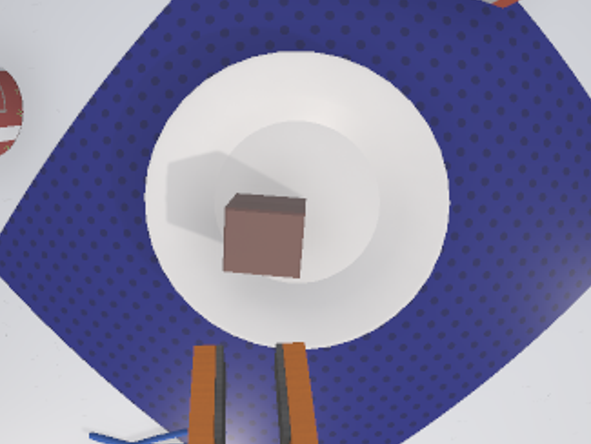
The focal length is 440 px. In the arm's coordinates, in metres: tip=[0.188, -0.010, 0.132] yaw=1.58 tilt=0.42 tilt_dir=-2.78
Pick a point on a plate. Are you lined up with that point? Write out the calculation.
Plate: at (319, 159)
Spot straight below the gripper: (280, 232)
Error right in the picture ≈ 0.020 m
Error up in the picture ≈ 0.032 m
Picture right, in the arm's axes = (cos(yaw), sin(yaw)) = (cos(1.58), sin(1.58)) = (-0.009, 1.000)
Picture up, in the arm's axes = (-sin(yaw), cos(yaw)) = (-1.000, -0.009)
Move = error right × picture right + error up × picture up = 0.020 × (-0.009, 1.000) + 0.032 × (-1.000, -0.009) = (-0.032, 0.020) m
Goal = tip + move = (0.188, -0.010) + (-0.032, 0.020) = (0.156, 0.010) m
Distance to move = √((-0.032)² + 0.020²) = 0.038 m
Lined up (within 0.02 m)? 0.038 ≥ 0.02, so no
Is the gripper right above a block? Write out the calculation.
Block: at (264, 235)
Spot straight below the gripper: (280, 232)
Error right in the picture ≈ -0.008 m
Error up in the picture ≈ -0.002 m
Picture right, in the arm's axes = (cos(yaw), sin(yaw)) = (cos(1.58), sin(1.58)) = (-0.009, 1.000)
Picture up, in the arm's axes = (-sin(yaw), cos(yaw)) = (-1.000, -0.009)
Move = error right × picture right + error up × picture up = -0.008 × (-0.009, 1.000) + (-0.002) × (-1.000, -0.009) = (0.002, -0.008) m
Goal = tip + move = (0.188, -0.010) + (0.002, -0.008) = (0.190, -0.018) m
Distance to move = √(0.002² + (-0.008)²) = 0.008 m
Lined up (within 0.02 m)? 0.008 < 0.02, so yes
